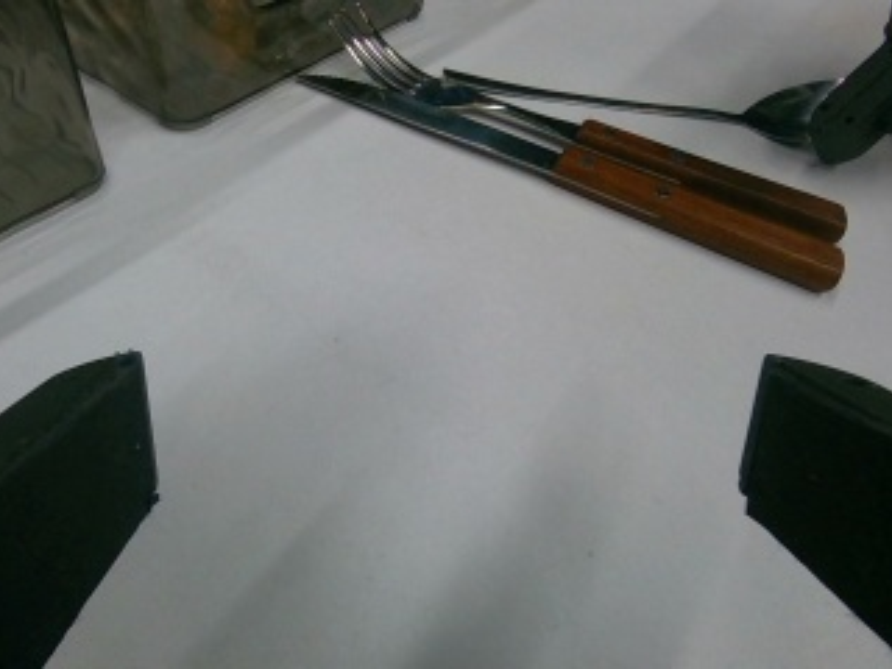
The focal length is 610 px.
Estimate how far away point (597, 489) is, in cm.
14.9
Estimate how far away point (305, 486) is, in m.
0.141
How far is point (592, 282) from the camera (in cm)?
19.4
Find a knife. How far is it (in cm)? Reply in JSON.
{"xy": [801, 257], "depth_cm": 19.7}
